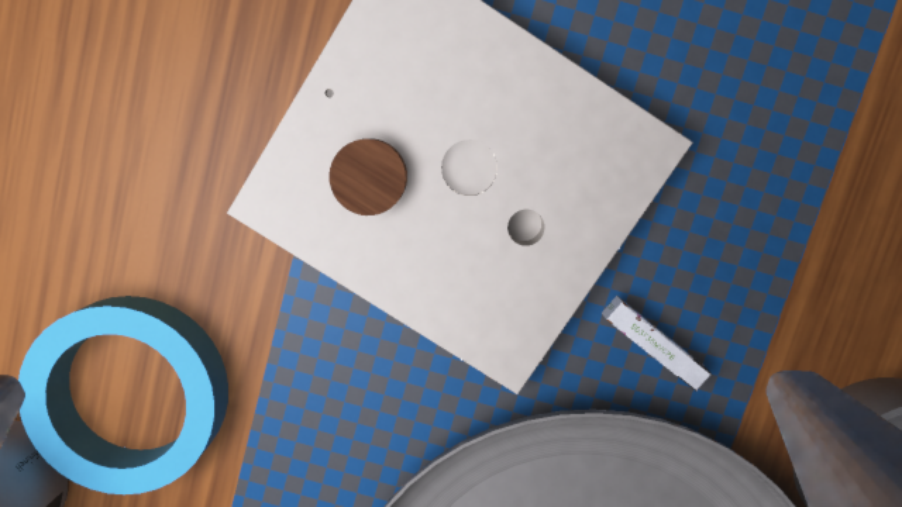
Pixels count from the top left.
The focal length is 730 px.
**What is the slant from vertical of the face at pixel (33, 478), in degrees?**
0

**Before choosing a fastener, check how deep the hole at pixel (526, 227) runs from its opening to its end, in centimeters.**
1.6

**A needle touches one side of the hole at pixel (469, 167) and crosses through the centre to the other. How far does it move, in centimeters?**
2.8

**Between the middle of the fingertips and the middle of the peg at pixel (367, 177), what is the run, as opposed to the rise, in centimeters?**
4.0

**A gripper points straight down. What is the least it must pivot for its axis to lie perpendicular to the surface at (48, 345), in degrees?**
0

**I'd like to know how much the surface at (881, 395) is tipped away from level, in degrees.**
88

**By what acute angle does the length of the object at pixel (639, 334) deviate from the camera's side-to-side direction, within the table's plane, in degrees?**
39

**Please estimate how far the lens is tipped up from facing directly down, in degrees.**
10

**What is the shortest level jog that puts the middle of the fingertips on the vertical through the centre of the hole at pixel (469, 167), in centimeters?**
2.1

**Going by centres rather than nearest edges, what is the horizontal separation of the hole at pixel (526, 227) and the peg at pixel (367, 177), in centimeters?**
8.4

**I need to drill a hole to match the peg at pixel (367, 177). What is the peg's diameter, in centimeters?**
3.8

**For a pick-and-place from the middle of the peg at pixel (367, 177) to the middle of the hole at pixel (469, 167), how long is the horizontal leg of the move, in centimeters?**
5.0

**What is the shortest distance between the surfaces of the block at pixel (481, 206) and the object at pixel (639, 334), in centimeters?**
1.8

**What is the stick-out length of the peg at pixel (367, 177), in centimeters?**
1.1

